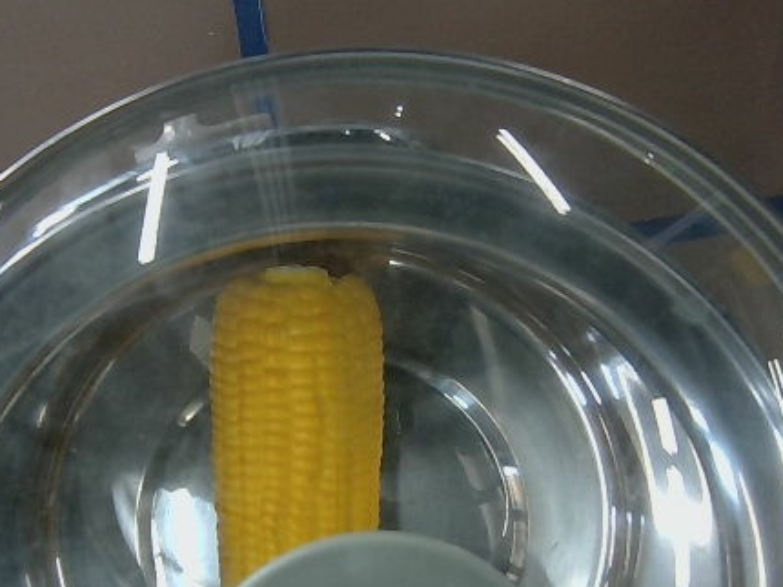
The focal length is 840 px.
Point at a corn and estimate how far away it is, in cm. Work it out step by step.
Location: (295, 425)
Endpoints: (212, 432), (383, 426)
Apparent size = √((383 − 212)² + (432 − 426)²) = 171 px
Actual size ≈ 5.0 cm
Distance from the camera = focal length × actual size ÷ apparent size = 840 × 5.0 ÷ 171 = 24.6 cm
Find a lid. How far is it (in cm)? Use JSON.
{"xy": [2, 500], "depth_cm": 22.0}
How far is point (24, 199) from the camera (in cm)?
17.8
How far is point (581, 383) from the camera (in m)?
0.268
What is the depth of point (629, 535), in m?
0.276
